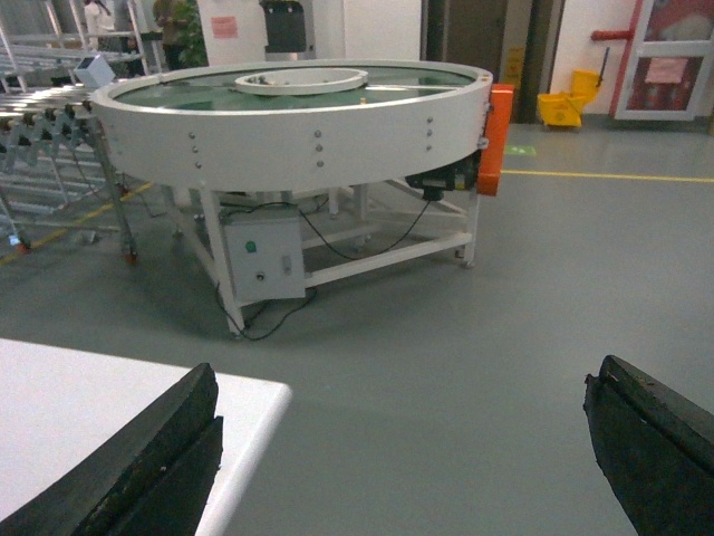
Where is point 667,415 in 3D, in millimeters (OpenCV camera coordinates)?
(57, 26, 85)

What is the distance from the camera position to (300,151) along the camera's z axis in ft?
4.395

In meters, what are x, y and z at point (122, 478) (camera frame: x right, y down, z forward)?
(-0.038, 0.032, 0.071)

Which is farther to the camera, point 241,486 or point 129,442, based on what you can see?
point 241,486

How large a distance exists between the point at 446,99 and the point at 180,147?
86.0 cm

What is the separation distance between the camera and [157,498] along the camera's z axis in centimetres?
7.9

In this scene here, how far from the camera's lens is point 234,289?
1635 millimetres

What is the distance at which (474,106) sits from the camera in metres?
1.635

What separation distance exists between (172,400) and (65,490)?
0.069ft

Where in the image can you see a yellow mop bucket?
(561, 108)

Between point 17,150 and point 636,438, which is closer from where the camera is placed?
point 636,438

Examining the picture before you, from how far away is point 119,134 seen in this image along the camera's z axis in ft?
4.844

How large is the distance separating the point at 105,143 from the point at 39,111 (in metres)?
0.426

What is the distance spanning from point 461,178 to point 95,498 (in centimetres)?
186.9

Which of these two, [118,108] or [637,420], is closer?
[637,420]

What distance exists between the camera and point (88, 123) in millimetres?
1896

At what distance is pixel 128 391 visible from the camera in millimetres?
456

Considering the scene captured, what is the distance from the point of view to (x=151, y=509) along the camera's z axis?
0.254 feet
